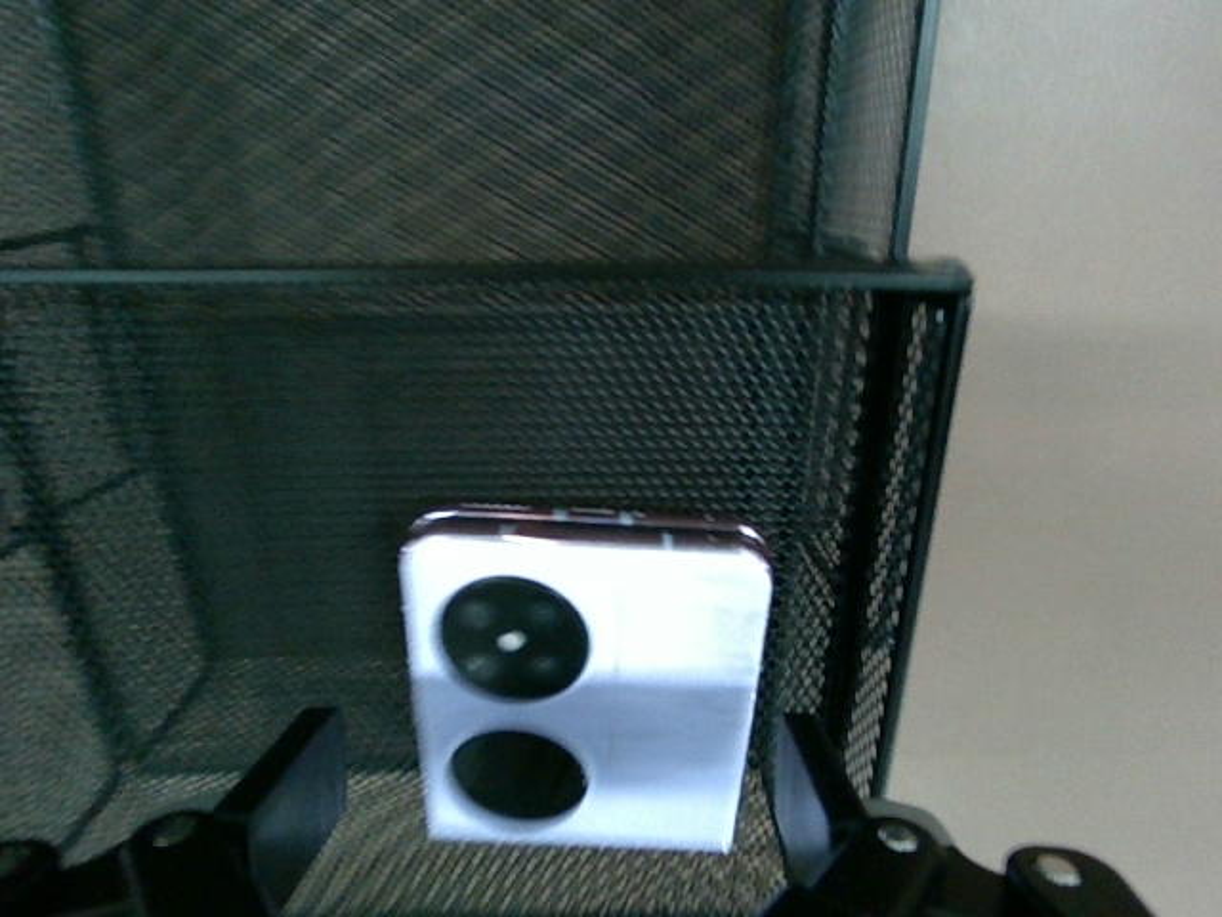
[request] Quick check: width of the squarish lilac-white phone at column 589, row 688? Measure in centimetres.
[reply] Measured across, the squarish lilac-white phone at column 589, row 688 comes to 8.2 cm.
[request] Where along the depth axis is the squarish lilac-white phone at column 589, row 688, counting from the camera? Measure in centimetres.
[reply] The z-distance from the camera to the squarish lilac-white phone at column 589, row 688 is 17.3 cm.
